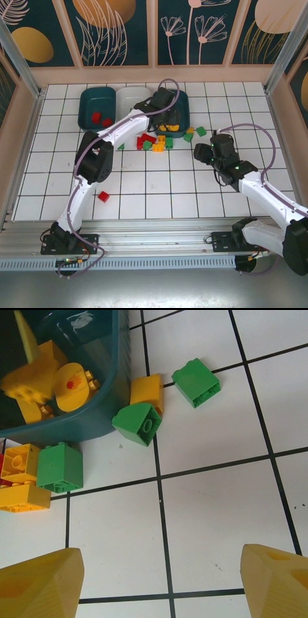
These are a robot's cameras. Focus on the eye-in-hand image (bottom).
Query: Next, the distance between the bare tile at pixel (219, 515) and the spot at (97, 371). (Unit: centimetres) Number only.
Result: 21.7
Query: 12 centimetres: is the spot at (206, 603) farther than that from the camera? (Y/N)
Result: Y.
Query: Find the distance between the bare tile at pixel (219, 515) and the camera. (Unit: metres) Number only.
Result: 0.209
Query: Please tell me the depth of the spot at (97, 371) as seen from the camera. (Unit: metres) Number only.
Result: 0.303
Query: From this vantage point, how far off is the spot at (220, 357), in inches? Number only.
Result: 10.2
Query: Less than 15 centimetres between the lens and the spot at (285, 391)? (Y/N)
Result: N.
